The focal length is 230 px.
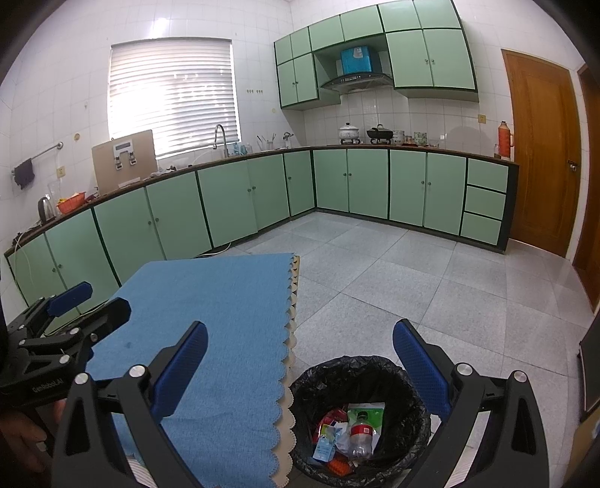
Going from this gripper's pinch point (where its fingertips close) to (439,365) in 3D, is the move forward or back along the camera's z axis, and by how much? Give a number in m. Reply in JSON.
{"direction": "back", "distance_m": 0.055}

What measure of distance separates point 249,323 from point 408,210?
1.96 m

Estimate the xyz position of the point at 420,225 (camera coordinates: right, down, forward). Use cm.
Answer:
(110.8, -28.6, 192.0)

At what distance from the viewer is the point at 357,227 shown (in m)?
2.17

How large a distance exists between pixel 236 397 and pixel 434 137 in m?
2.62

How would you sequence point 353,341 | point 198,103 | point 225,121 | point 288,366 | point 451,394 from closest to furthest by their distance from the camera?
point 451,394
point 288,366
point 353,341
point 198,103
point 225,121

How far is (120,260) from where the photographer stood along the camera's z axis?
51.87 inches

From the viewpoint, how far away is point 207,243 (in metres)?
1.85

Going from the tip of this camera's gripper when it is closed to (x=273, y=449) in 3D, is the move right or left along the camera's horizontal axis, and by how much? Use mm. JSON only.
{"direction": "left", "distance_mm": 34}

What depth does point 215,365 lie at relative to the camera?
1.058 ft

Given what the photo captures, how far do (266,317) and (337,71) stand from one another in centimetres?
308.5

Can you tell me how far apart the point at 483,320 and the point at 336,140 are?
103.70 inches

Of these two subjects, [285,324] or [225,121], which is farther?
[225,121]

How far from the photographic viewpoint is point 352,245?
1.83m

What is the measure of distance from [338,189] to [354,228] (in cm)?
53.8

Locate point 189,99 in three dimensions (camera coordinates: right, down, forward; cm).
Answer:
(-113.3, -160.5, 175.3)

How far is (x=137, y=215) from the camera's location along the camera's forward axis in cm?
134.7

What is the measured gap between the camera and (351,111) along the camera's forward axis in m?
2.39

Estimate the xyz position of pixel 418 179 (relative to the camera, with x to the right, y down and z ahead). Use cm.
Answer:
(103.1, -67.6, 174.9)

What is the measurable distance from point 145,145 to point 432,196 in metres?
2.44

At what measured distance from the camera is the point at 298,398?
0.48 m

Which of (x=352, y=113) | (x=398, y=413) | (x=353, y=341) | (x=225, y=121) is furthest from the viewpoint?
(x=352, y=113)

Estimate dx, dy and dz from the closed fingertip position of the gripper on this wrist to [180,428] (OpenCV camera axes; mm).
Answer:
(-164, 198, 87)

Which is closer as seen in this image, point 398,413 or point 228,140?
point 398,413

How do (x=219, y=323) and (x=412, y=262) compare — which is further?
(x=412, y=262)

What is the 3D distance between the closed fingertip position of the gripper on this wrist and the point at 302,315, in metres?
1.06

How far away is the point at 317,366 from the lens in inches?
20.95
